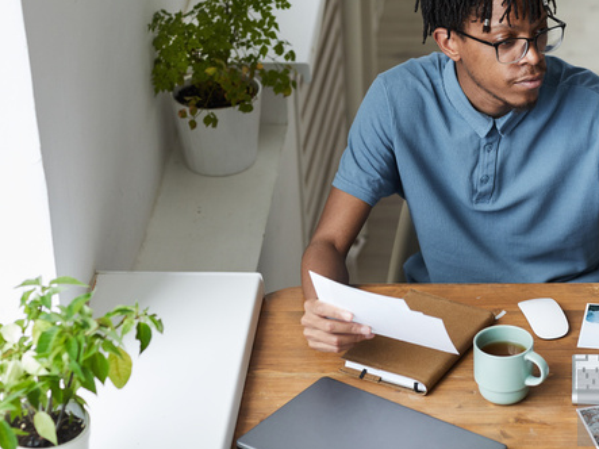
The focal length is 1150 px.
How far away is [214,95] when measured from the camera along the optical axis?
233 cm

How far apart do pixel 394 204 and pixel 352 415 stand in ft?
8.14

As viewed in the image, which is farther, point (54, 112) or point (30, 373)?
point (54, 112)

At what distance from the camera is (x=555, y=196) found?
78.6 inches

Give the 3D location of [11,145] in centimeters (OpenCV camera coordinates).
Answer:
(-37, -10, 151)

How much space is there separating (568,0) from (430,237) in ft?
12.5

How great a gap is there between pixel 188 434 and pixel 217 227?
77 cm

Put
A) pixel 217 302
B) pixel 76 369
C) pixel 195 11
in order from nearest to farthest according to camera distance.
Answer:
pixel 76 369 < pixel 217 302 < pixel 195 11

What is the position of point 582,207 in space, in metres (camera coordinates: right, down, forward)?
(0.49, -0.03, 1.99)

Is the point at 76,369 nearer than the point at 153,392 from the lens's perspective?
Yes

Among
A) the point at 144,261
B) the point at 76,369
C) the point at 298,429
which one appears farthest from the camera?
the point at 144,261

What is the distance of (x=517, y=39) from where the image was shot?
1842 millimetres

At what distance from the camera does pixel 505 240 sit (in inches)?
80.4

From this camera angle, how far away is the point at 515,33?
6.06 feet

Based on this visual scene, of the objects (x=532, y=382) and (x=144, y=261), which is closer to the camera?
(x=532, y=382)

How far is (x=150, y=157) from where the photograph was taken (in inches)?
89.1

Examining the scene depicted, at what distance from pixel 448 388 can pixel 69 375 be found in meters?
0.55

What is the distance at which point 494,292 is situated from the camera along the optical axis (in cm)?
178

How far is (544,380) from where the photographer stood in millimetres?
1566

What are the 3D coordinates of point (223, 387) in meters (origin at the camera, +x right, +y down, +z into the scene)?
(-0.10, 0.22, 1.56)

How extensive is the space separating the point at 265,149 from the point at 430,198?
593 millimetres

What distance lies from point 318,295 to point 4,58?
1.71 ft

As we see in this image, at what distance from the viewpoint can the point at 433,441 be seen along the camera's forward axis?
4.76 ft
